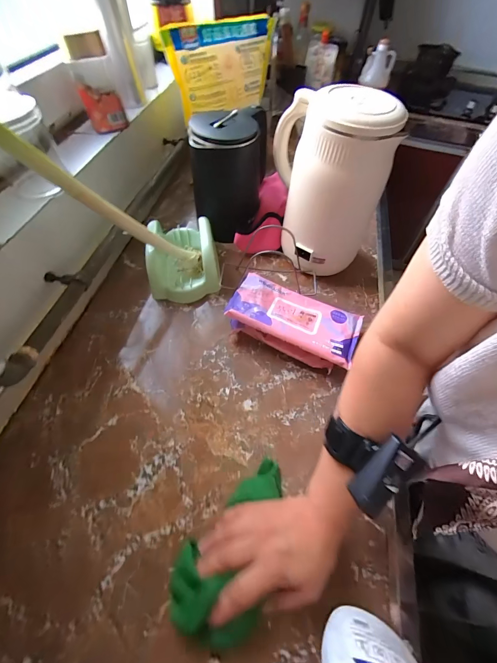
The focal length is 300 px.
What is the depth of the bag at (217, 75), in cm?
65.8
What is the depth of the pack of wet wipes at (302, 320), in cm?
50.8
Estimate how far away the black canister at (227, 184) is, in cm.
62.8
